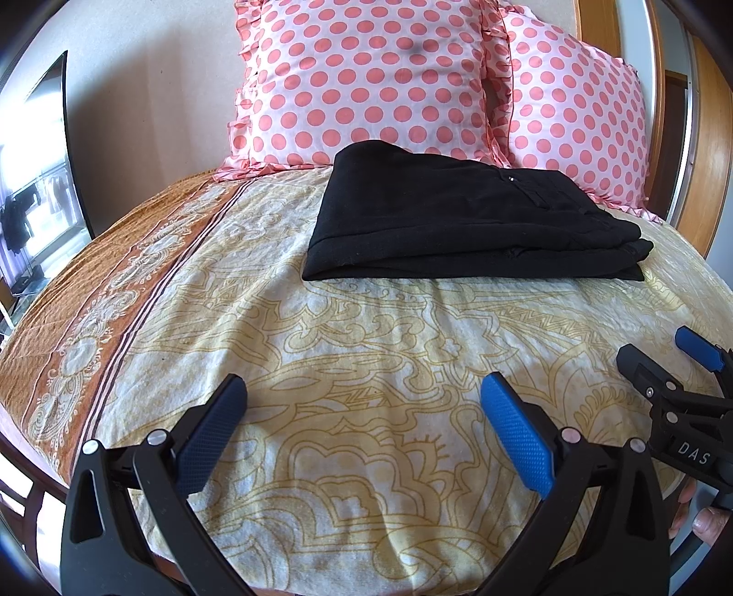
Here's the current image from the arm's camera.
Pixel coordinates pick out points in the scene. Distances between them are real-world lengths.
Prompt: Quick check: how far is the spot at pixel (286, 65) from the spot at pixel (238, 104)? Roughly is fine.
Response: About 0.14 meters

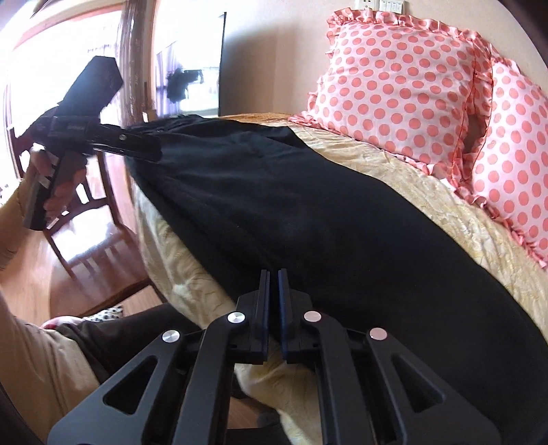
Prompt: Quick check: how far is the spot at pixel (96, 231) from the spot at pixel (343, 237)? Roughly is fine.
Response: About 0.97 meters

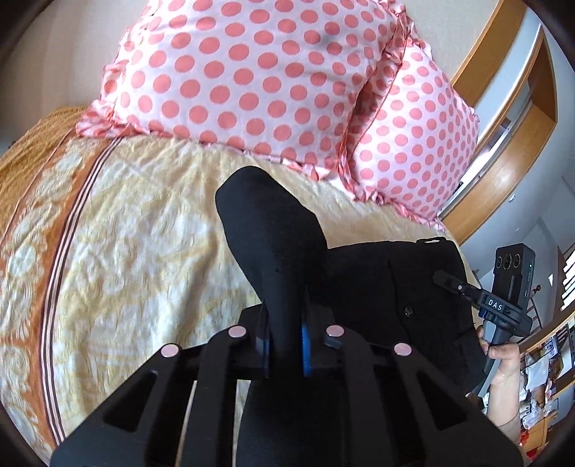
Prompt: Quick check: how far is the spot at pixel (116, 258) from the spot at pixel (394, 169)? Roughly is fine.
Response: About 0.49 meters

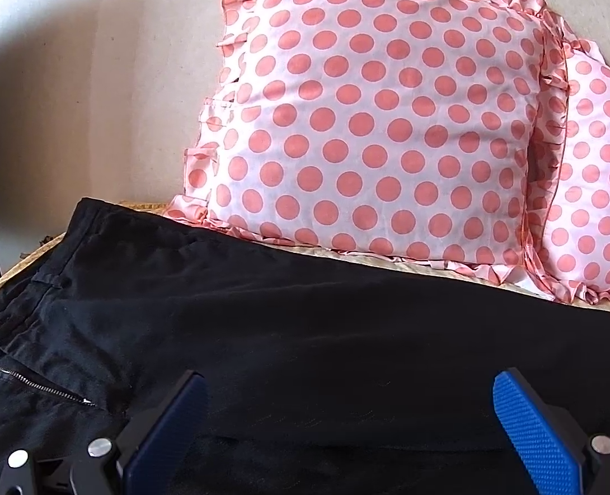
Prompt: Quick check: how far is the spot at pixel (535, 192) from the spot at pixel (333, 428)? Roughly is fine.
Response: About 0.47 meters

